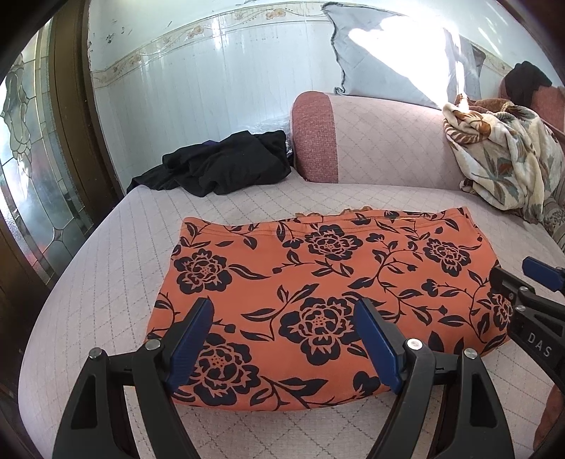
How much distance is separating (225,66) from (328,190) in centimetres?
59.6

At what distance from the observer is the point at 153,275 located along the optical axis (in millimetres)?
279

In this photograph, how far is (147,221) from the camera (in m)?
0.394

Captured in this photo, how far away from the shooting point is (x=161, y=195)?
0.464 metres

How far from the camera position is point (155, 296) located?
0.249 metres

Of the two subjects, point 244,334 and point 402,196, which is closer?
point 244,334

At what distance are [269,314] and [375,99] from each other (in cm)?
59.9

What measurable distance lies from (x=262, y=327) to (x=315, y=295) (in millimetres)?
62

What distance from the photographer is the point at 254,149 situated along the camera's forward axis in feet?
1.435

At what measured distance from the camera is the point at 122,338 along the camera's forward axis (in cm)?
19.4

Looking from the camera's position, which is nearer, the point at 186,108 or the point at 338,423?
the point at 338,423

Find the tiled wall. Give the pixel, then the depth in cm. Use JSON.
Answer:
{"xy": [212, 84], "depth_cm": 59.9}

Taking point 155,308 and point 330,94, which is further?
point 330,94

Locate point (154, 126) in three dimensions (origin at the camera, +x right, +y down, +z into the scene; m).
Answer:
(-0.532, -0.488, 0.700)

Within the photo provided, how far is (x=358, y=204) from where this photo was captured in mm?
388

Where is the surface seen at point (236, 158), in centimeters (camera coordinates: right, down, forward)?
(-9.3, -17.7, 42.1)

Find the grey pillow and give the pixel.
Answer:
(370,60)

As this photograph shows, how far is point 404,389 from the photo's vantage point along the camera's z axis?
0.160 ft

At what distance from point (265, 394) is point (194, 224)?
0.235 m
